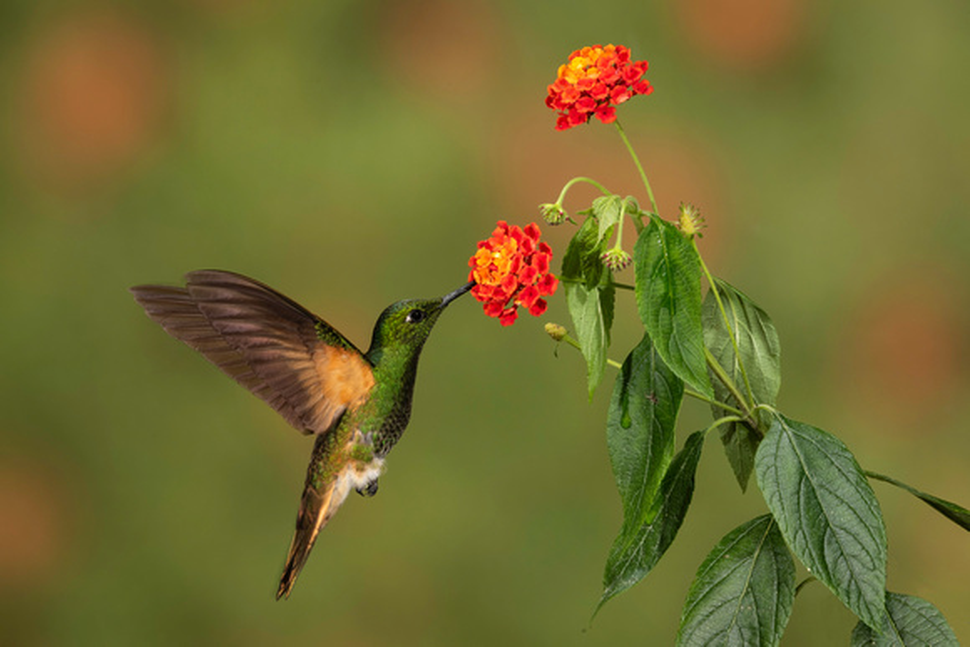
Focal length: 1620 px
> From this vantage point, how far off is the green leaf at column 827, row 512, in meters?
Estimated at 0.475 meters.
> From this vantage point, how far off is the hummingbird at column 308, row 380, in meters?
Estimated at 0.514 meters.
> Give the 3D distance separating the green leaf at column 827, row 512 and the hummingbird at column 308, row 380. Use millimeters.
That's roughly 165 millimeters.
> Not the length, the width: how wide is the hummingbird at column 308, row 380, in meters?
Looks like 0.083 meters.
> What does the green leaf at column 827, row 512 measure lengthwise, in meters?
My estimate is 0.068 meters.
